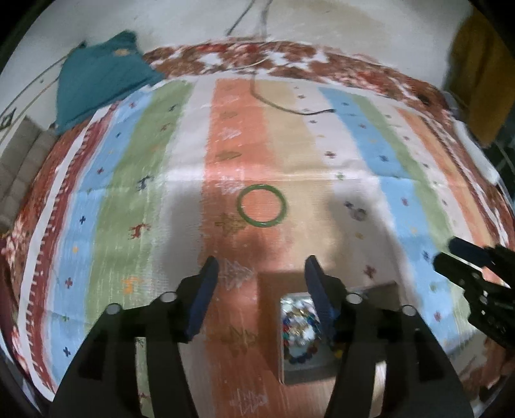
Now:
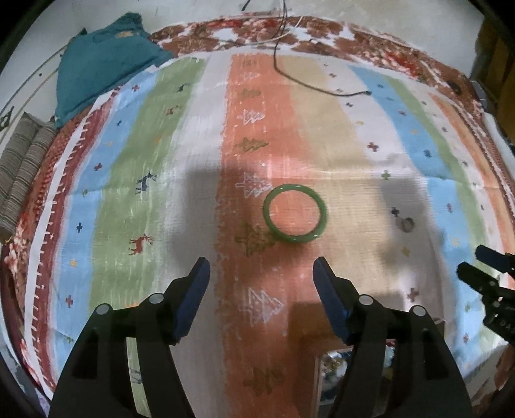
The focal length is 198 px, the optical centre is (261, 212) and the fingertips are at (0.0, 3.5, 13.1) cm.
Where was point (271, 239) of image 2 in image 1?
[242, 223]
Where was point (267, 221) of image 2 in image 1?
[240, 211]
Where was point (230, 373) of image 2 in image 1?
[209, 331]
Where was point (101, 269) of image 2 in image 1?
[101, 253]
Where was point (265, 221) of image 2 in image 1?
[238, 211]
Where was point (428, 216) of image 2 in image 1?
[381, 208]
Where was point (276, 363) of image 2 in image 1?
[249, 323]
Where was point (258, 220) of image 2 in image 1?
[232, 210]
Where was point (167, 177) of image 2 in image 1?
[163, 179]
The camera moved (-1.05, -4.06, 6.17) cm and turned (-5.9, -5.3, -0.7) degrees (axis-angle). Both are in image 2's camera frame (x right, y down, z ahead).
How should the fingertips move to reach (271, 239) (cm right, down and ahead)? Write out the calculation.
Match in image 1: (242, 223)
Lens distortion: small
With the camera's turn undone = (242, 223) rotated by (5.9, 5.3, 0.7) degrees = (260, 202)
Parallax in y = 202 − 239 = -37 px
Pixels from centre = 202 − 212 = -10 px
Depth = (focal length × move down − pixels from centre × move ahead) ÷ parallax = (198 × (-4.06) − (-10) × 6.17) ÷ (-37) = (-803.88 − (-61.7)) ÷ (-37) = -742.18 ÷ (-37) = 20.1 cm
Right of the camera = (x − centre x) × depth ÷ focal length = (271 − 261) × 20.1 ÷ 198 = 1.0 cm
Down from the camera = (y − centre y) × depth ÷ focal length = (239 − 212) × 20.1 ÷ 198 = 2.7 cm
From the fingertips = (right, down, depth) − fingertips = (1.0, 2.7, 20.1) − (0.0, 3.5, 13.1) = (1.0, -0.8, 7.0) cm
Between the fingers? no
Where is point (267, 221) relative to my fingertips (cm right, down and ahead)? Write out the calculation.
Match in image 1: (240, 211)
Lens distortion: small
With the camera's turn undone = (240, 211) rotated by (5.9, 5.3, 0.7) degrees = (258, 190)
Parallax in y = 190 − 221 = -31 px
Pixels from centre = 190 − 212 = -22 px
Depth = (focal length × move down − pixels from centre × move ahead) ÷ parallax = (198 × (-4.06) − (-22) × 6.17) ÷ (-31) = (-803.88 − (-135.74)) ÷ (-31) = -668.14 ÷ (-31) = 21.6 cm
Right of the camera = (x − centre x) × depth ÷ focal length = (267 − 261) × 21.6 ÷ 198 = 0.7 cm
Down from the camera = (y − centre y) × depth ÷ focal length = (221 − 212) × 21.6 ÷ 198 = 1.0 cm
From the fingertips = (right, down, depth) − fingertips = (0.7, 1.0, 21.6) − (0.0, 3.5, 13.1) = (0.7, -2.5, 8.5) cm
Between the fingers? no
